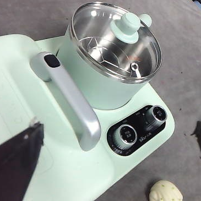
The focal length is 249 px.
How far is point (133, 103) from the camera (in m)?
0.443
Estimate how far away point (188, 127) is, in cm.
55.5
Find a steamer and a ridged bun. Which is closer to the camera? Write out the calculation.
Steamer: at (100, 91), depth ~ 36.5 cm
Ridged bun: at (165, 191), depth ~ 40.3 cm
Compare the depths: 36.5 < 40.3
Answer: steamer
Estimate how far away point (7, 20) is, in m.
0.497
